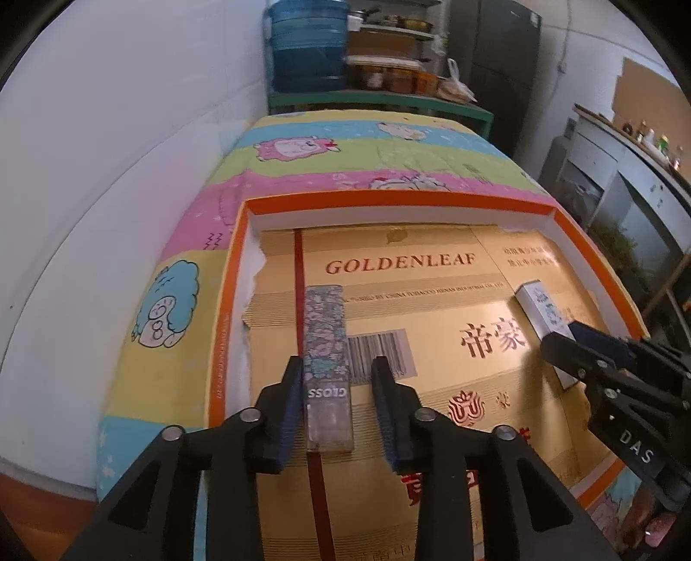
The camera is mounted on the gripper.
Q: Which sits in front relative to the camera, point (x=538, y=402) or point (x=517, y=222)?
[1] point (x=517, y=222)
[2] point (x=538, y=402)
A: 2
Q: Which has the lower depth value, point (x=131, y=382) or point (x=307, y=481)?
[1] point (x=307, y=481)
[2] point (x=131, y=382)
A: 1
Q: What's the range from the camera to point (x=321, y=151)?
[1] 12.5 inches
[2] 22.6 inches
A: 1
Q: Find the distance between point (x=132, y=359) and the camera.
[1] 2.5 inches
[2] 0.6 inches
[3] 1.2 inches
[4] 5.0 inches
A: 4
